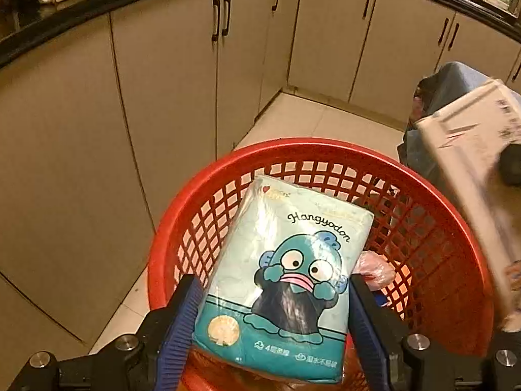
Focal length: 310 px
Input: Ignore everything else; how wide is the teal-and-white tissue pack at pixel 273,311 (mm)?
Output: 49 mm
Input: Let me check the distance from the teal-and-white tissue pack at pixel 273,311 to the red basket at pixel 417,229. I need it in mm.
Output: 168 mm
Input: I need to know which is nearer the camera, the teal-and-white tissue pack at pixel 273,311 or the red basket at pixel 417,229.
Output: the teal-and-white tissue pack
